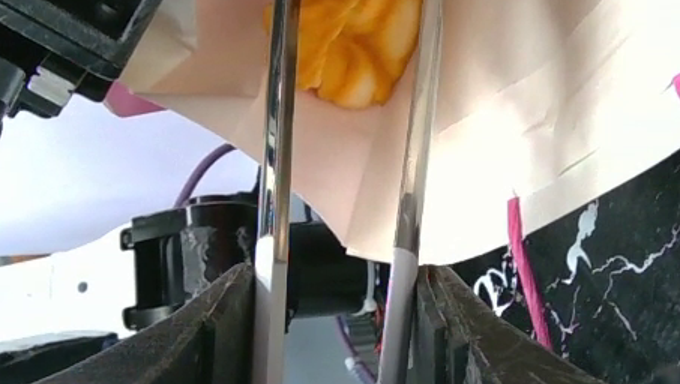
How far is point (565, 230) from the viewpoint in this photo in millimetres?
247

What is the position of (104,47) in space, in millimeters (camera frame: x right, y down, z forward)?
(-55, -34, 155)

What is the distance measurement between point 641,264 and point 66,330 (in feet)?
1.052

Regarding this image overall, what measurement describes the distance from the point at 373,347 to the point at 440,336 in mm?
347

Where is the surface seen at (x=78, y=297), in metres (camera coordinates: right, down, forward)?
(-0.153, 0.062, 0.387)

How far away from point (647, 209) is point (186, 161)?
1.887ft

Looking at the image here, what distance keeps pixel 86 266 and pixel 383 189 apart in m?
0.231

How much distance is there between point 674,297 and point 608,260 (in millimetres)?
31

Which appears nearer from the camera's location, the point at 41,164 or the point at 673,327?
the point at 673,327

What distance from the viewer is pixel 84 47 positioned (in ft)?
0.505

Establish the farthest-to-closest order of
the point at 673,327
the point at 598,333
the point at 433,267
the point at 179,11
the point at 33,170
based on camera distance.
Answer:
the point at 33,170
the point at 598,333
the point at 673,327
the point at 179,11
the point at 433,267

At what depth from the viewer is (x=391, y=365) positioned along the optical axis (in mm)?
133

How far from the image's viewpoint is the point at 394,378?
13.0cm

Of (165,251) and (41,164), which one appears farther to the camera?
(41,164)

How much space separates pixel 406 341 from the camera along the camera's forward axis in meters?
0.137

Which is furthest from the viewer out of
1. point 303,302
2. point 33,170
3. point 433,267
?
point 33,170

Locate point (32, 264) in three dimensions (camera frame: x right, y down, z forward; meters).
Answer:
(-0.187, 0.044, 0.403)

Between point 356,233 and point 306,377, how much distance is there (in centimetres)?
42.2

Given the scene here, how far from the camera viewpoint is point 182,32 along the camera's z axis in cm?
18.3

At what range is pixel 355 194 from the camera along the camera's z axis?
0.236 m

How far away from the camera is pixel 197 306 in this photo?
4.52 inches

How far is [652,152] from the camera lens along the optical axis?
153mm

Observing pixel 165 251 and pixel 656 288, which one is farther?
pixel 165 251
